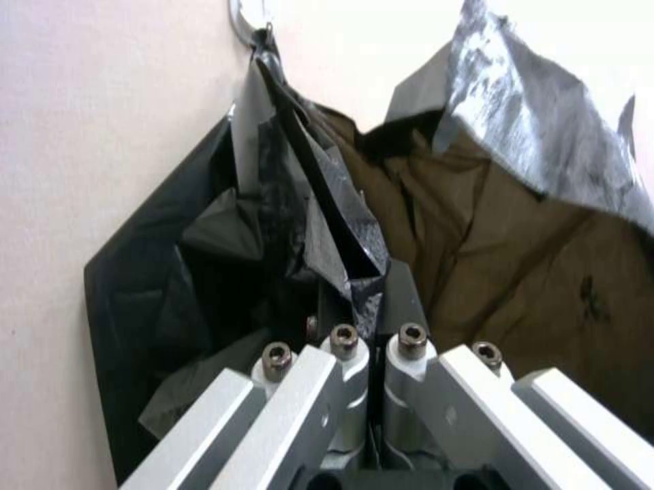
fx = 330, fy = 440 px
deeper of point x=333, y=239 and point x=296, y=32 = point x=296, y=32
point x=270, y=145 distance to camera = 16.0 centimetres
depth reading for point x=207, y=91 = 24.4 centimetres
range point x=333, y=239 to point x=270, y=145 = 5.0 centimetres
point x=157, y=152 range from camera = 22.9 centimetres
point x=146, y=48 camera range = 22.4 centimetres
